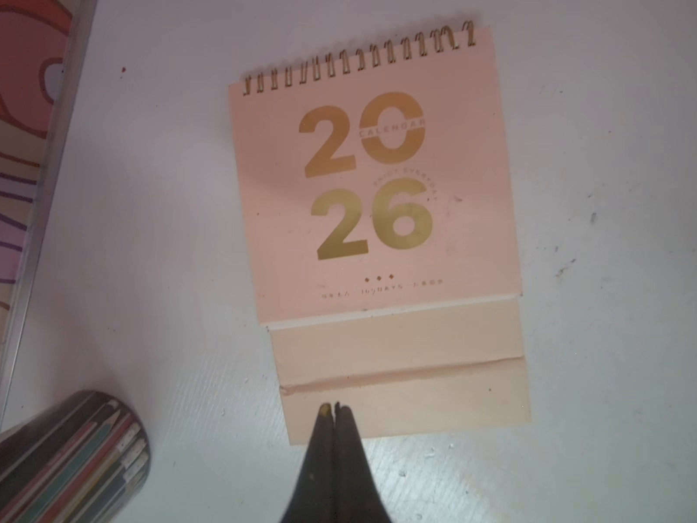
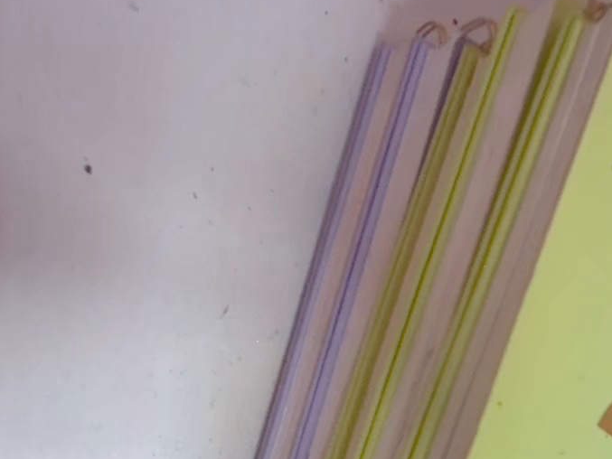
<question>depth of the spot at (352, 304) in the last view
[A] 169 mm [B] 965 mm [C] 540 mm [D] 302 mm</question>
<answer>A</answer>
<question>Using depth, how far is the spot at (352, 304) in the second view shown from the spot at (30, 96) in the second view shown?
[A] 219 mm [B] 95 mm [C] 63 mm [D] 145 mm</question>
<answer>B</answer>
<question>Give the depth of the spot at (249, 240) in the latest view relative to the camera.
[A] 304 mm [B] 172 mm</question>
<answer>B</answer>
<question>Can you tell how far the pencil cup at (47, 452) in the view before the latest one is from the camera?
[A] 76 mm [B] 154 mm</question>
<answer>B</answer>
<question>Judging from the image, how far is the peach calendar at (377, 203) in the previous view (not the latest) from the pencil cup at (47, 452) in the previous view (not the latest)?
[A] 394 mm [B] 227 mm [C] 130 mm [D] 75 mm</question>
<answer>B</answer>
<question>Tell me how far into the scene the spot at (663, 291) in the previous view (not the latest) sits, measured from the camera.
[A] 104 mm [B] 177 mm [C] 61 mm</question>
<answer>B</answer>
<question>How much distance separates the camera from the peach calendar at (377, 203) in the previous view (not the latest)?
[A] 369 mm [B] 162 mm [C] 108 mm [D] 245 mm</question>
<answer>B</answer>
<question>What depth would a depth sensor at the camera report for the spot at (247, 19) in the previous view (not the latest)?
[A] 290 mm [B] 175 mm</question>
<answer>B</answer>
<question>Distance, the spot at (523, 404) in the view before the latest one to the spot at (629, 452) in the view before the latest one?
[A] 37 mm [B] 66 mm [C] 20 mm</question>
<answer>B</answer>
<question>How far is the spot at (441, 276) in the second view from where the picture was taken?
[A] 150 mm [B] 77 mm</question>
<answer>A</answer>
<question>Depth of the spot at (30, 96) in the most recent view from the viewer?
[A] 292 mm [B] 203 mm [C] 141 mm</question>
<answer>C</answer>
